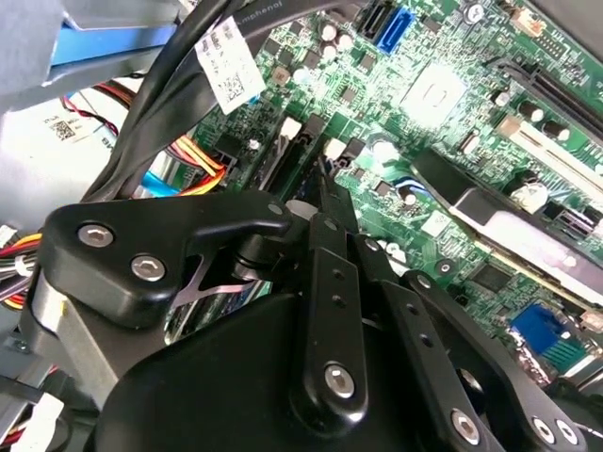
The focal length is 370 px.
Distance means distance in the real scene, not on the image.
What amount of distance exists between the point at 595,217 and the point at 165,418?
0.23 m

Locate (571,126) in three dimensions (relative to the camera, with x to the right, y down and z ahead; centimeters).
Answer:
(12.7, -4.5, 17.3)

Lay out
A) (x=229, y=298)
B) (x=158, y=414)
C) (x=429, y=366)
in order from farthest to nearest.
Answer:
(x=229, y=298), (x=429, y=366), (x=158, y=414)

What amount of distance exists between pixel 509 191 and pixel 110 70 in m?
0.18

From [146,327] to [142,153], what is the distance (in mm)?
54

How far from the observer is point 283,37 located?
0.509 feet

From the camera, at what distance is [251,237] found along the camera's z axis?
10.9 centimetres

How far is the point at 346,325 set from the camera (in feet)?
0.26

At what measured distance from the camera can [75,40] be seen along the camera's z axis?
7.2 cm

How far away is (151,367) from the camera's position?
2.34 inches

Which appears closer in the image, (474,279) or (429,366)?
(429,366)

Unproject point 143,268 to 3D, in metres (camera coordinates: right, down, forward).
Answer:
(-0.031, 0.009, 0.073)

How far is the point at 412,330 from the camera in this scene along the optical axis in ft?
0.28

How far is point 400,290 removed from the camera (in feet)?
0.34

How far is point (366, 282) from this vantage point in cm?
11.0

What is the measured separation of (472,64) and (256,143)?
10.1cm

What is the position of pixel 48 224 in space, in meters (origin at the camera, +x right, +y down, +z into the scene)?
(-0.049, 0.000, 0.072)

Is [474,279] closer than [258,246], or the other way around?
[258,246]

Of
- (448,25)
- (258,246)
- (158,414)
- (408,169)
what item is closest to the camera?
(158,414)

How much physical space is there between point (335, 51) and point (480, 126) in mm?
80

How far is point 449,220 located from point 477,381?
4.63 inches

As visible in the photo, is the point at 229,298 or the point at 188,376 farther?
the point at 229,298

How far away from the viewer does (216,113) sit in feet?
0.55
